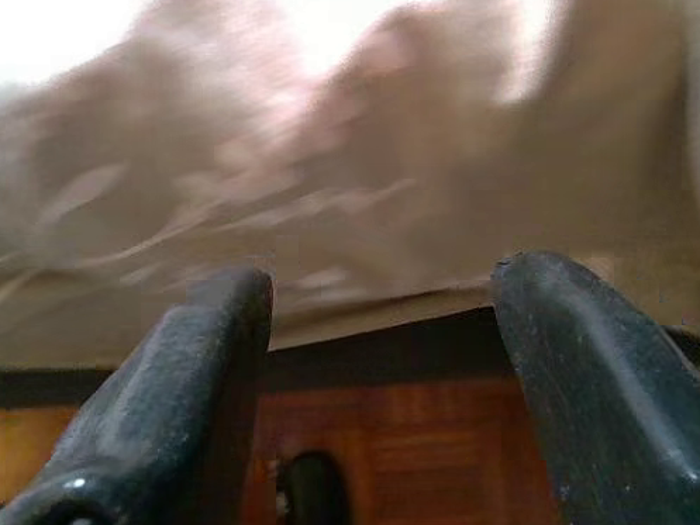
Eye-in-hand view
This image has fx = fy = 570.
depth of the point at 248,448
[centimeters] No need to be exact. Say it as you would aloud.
eight centimetres
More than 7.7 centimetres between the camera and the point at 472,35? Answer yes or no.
yes
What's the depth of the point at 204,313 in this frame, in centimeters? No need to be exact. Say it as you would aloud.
seven centimetres
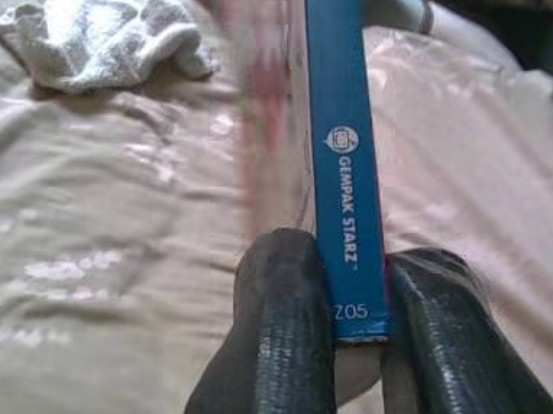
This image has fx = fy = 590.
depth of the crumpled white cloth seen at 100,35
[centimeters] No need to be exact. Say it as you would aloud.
fifty-six centimetres
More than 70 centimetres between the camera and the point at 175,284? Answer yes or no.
no
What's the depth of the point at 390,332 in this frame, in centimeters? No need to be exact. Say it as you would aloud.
eight centimetres
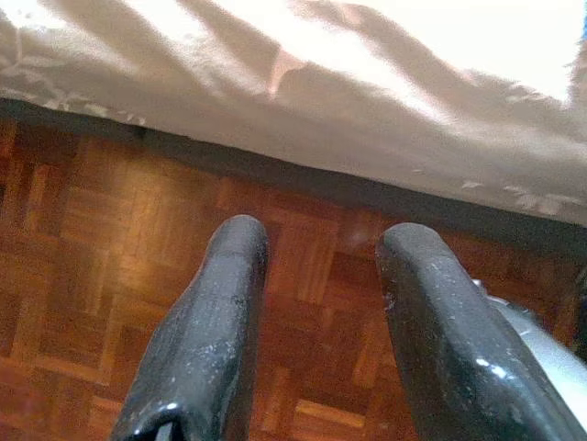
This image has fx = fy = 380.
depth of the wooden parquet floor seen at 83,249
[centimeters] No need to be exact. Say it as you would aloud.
eighty centimetres
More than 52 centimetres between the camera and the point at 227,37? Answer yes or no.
no
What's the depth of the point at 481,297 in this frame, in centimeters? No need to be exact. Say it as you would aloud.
seven centimetres
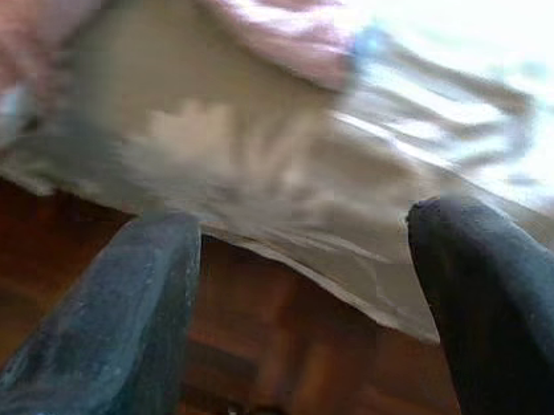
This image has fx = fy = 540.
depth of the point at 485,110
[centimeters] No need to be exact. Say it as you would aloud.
twenty-nine centimetres
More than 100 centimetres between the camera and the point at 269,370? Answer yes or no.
no
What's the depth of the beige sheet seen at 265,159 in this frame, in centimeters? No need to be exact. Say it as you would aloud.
thirty-two centimetres
